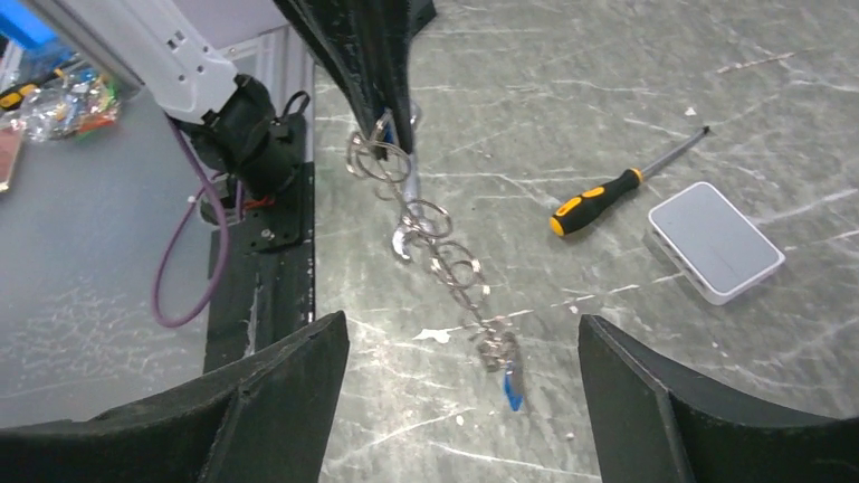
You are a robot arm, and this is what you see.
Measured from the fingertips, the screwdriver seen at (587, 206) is 34.0 centimeters away.
